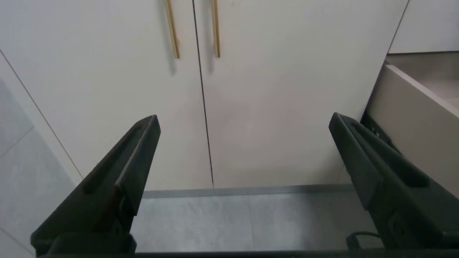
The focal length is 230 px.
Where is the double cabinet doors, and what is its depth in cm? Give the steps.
Pixel: (272, 107)
Edge pixels: (30, 94), (368, 94)
Size in pixels = 368 - 30 = 338 px
Actual size ≈ 77.9 cm
Distance = focal length * actual size / size in pixels = 230 * 77.9 / 338 = 53.0 cm
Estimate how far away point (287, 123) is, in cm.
59.9
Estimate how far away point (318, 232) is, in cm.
73.3
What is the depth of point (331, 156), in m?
0.69
